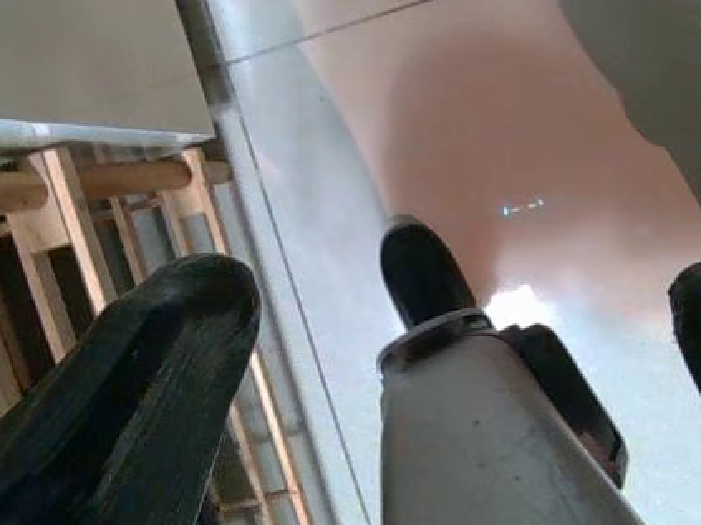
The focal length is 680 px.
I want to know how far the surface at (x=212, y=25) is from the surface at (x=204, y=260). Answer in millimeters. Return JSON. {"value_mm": 581}
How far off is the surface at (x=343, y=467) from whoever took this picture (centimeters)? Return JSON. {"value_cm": 67.7}
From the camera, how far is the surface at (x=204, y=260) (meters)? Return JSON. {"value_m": 0.101}
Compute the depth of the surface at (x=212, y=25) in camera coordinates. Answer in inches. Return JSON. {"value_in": 24.7}
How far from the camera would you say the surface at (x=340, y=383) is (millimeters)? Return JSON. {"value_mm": 671}
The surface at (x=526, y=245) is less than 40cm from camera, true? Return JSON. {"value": false}
